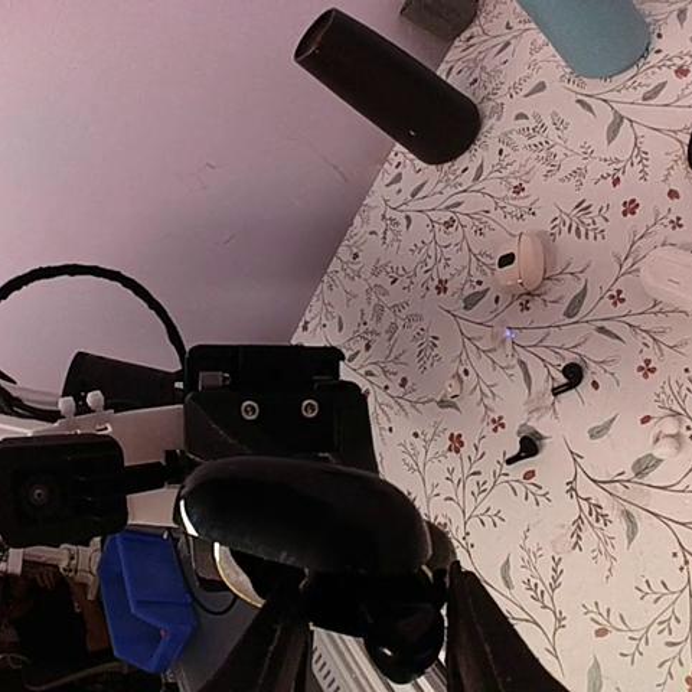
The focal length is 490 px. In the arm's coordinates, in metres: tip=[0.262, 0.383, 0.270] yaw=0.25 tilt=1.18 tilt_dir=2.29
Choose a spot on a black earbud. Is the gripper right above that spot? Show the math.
Black earbud: at (574, 374)
Going straight down, the gripper lands at: (375, 594)
Error right in the image ≈ -0.050 m (measured in the arm's xy plane; from this camera angle, the point appears right of the landing spot)
Error up in the image ≈ 0.150 m
Image right, in the arm's axes = (cos(yaw), sin(yaw)) = (cos(0.25), sin(0.25)) = (0.969, 0.247)
Image up, in the arm's axes = (-sin(yaw), cos(yaw)) = (-0.247, 0.969)
Move = error right · image right + error up · image up = -0.050 · (0.969, 0.247) + 0.150 · (-0.247, 0.969) = (-0.085, 0.133) m
New position = tip + move = (0.262, 0.383) + (-0.085, 0.133) = (0.177, 0.516) m
Distance to move = √((-0.085)² + 0.133²) = 0.158 m
Lined up (within 0.02 m)? 0.158 ≥ 0.02, so no
